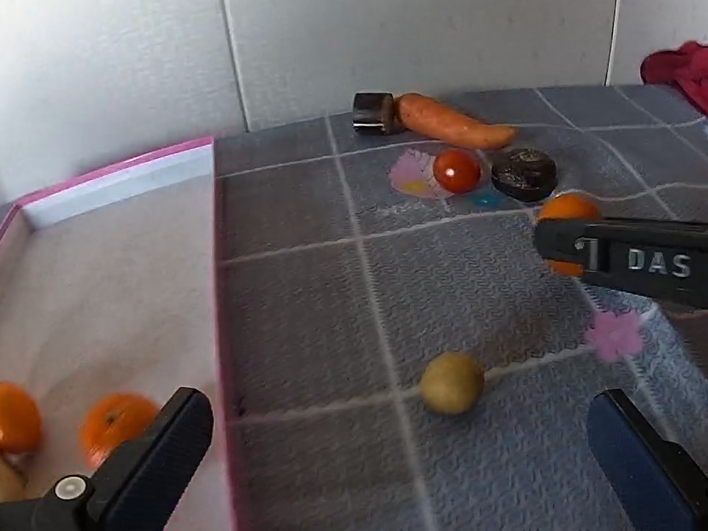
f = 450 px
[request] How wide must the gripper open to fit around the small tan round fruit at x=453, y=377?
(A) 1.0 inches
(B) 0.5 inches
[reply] A
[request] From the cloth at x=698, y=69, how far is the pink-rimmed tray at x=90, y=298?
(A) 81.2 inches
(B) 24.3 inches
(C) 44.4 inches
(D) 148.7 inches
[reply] B
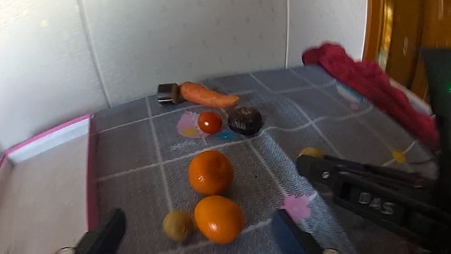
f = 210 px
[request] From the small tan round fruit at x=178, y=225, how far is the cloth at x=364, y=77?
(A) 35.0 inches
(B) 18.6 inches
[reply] B
